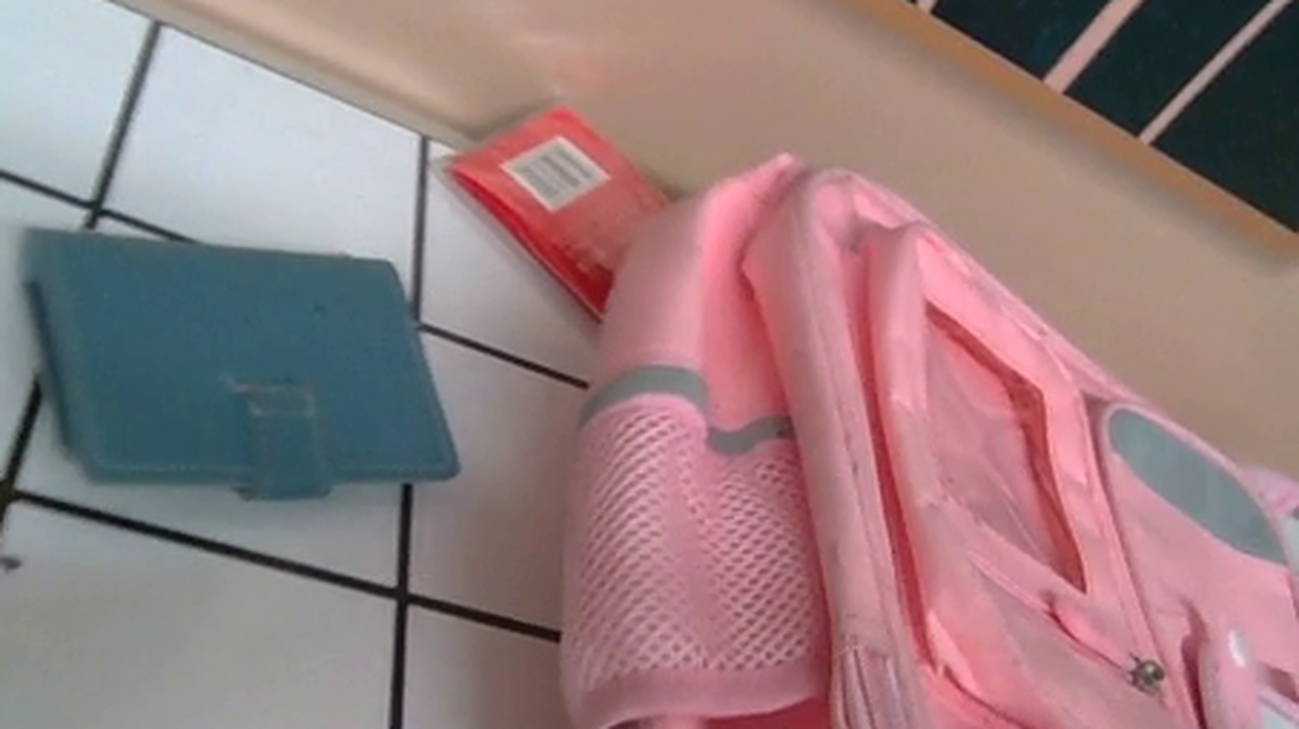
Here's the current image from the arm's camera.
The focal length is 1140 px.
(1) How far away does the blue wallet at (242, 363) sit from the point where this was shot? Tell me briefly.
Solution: Looks like 290 mm.
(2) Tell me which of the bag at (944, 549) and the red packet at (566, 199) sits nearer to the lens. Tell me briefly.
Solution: Closer: the bag
